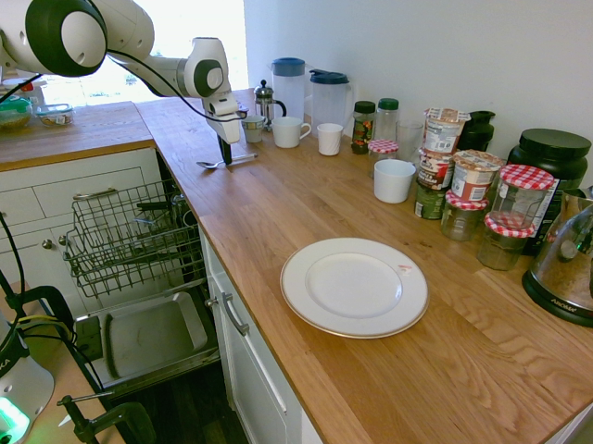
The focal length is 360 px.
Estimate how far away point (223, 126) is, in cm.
93.0
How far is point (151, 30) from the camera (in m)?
0.65
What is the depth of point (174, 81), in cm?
83.8
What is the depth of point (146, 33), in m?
0.63
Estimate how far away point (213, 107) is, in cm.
92.1
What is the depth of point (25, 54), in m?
0.47
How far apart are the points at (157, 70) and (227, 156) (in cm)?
30.5
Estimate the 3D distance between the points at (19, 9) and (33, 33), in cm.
3.6
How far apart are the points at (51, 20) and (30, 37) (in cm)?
3.6
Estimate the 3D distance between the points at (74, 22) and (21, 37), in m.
0.07
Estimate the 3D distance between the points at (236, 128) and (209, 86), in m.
0.13
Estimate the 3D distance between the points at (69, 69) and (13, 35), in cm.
7.0
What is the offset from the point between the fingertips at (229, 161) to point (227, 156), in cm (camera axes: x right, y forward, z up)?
-0.1, -2.4, 1.0
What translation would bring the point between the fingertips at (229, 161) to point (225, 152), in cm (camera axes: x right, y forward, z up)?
-0.4, -3.8, 2.1
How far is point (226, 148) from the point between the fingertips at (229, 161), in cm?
5.4
